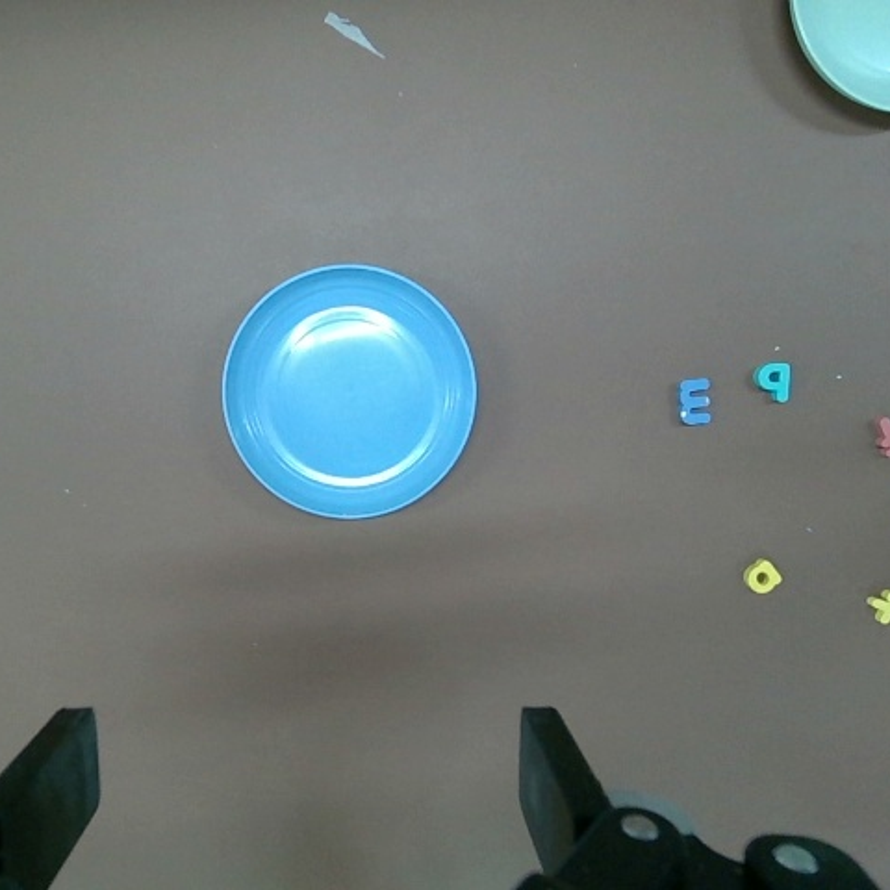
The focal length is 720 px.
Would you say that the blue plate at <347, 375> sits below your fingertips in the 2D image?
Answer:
no
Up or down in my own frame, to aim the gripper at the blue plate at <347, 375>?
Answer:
up
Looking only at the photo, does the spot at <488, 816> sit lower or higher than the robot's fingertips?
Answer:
lower
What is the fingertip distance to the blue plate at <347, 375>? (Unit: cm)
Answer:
~42.9cm
